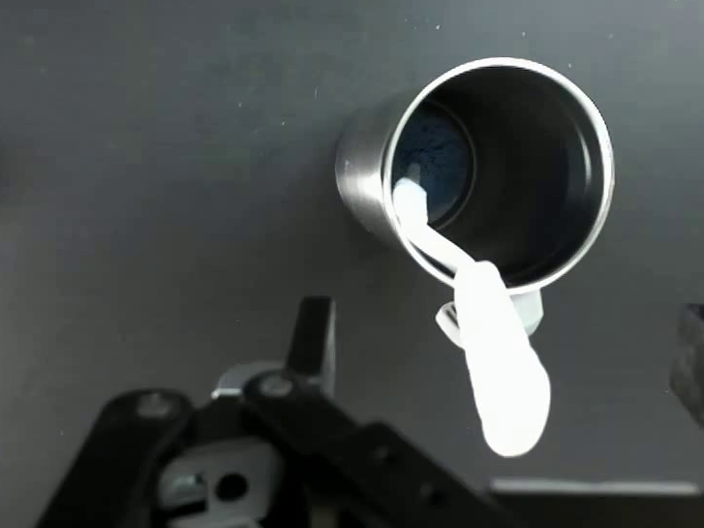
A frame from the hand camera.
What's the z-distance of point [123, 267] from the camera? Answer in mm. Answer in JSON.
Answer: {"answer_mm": 477}
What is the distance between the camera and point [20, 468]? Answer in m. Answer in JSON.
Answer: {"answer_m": 0.492}
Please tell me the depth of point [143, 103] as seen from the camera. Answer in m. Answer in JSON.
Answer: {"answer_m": 0.462}
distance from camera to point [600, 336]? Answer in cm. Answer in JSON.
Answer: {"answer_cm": 50.7}
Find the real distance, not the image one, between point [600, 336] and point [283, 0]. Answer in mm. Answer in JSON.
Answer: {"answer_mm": 319}
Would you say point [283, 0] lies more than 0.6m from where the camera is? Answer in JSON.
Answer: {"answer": false}
